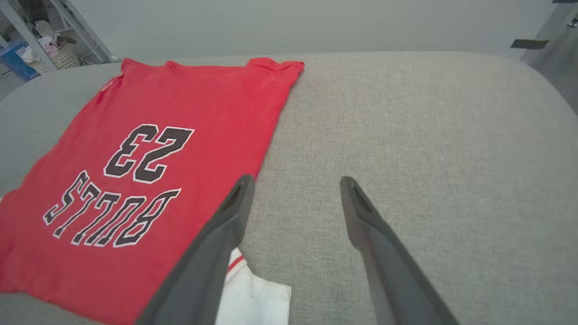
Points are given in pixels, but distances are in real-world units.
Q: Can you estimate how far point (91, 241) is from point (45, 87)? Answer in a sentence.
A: distance from point (45, 87) to point (91, 241) is roughly 0.463 m
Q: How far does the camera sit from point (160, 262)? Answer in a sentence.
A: The distance between the lens and point (160, 262) is 0.189 m.
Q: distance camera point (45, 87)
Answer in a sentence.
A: The image puts point (45, 87) at a depth of 0.445 m.
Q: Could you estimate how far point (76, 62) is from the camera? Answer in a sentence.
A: Point (76, 62) is at a depth of 1.284 m.
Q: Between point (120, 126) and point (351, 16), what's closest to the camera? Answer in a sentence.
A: Of the two, point (120, 126) and point (351, 16), the one nearest the camera is point (120, 126).
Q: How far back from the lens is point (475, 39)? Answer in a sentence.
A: Seen from the camera, point (475, 39) lies at a depth of 0.459 m.
